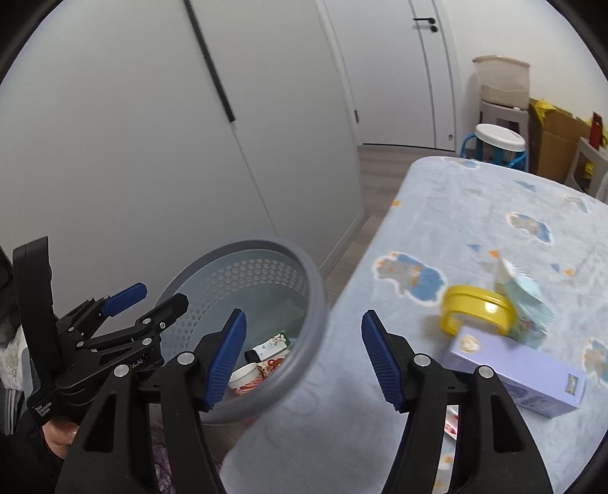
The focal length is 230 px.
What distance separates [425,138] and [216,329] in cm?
177.6

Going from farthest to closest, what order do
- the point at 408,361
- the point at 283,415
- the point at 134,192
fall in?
1. the point at 134,192
2. the point at 283,415
3. the point at 408,361

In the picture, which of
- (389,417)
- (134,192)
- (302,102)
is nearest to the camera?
(389,417)

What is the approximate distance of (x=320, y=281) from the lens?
0.807 feet

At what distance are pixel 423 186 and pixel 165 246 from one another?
0.480 meters

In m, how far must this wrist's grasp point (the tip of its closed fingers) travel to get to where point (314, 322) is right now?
0.085

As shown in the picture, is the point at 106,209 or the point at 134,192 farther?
the point at 134,192

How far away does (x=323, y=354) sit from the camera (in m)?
0.204

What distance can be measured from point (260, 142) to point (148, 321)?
481 millimetres

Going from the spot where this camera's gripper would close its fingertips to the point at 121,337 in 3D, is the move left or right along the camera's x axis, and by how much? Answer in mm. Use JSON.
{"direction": "left", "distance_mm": 127}

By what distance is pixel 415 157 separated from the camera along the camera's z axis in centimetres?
141.1

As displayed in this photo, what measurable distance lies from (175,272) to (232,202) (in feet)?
0.636

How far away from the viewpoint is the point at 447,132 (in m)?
1.258

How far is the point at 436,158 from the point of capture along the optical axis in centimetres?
42.3

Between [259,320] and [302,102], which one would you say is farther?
[302,102]

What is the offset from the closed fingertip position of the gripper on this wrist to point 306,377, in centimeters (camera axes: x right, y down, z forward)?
(0.0, 7.5, 6.2)

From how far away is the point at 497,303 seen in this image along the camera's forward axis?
0.121m

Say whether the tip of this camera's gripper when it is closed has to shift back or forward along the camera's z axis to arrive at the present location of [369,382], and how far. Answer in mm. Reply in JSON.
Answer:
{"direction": "forward", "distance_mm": 44}

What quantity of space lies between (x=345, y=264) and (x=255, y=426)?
2.532 feet

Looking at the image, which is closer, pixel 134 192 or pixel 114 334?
pixel 114 334

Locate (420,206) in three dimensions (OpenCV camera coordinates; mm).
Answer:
(177, -74, 321)

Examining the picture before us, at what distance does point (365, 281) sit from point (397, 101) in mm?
1668

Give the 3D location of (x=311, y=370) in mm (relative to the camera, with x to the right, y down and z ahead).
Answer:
(6, 106, 195)

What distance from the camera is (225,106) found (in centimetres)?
39.1

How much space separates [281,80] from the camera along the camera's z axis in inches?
18.92

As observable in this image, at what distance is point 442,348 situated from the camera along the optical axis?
0.172 m

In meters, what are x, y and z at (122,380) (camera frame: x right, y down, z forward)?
(-0.063, 0.044, 0.054)
